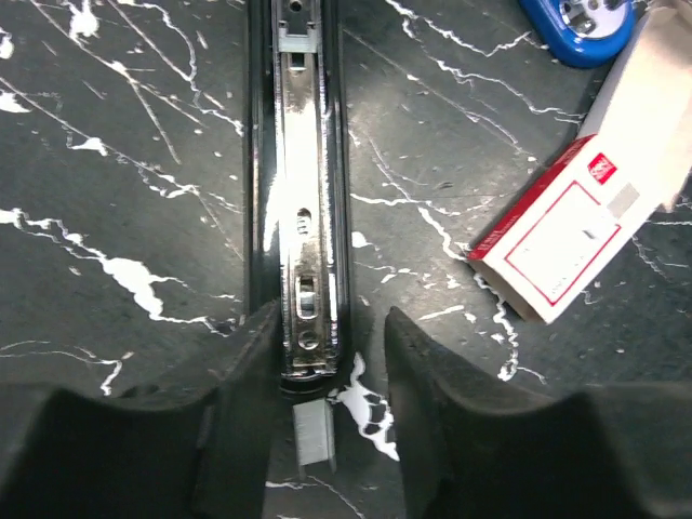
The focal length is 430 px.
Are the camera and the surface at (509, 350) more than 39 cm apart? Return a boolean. False
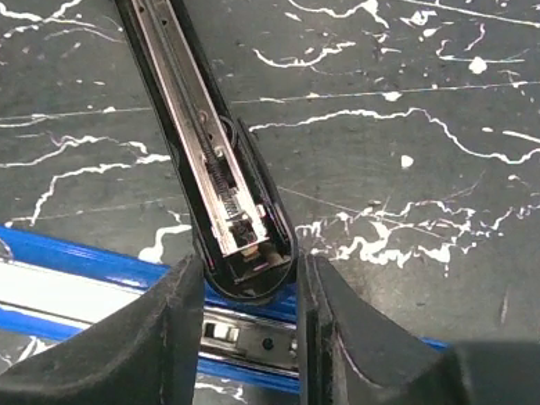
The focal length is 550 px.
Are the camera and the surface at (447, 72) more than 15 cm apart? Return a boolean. True
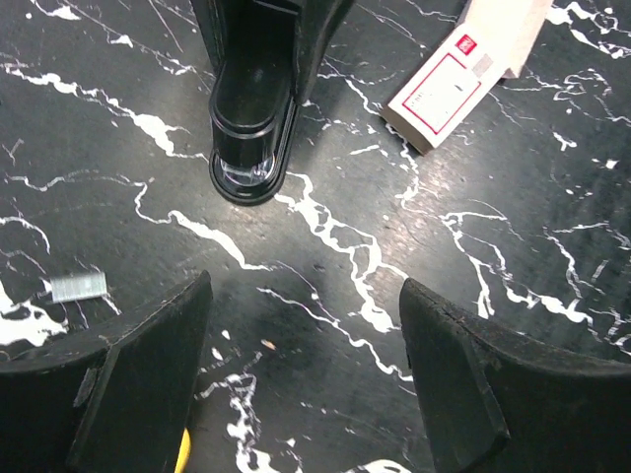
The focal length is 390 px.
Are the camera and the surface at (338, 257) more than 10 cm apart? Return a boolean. True
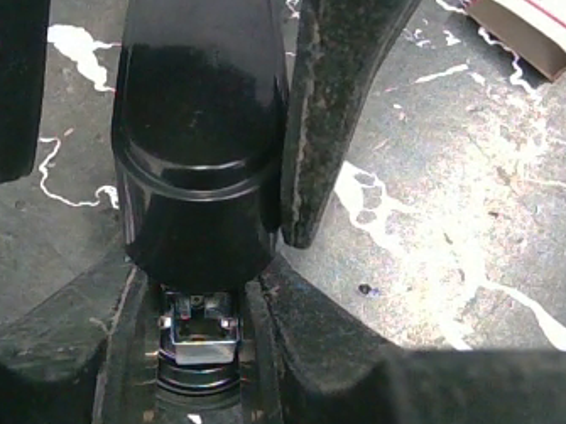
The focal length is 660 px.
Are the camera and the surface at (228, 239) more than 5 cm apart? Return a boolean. True
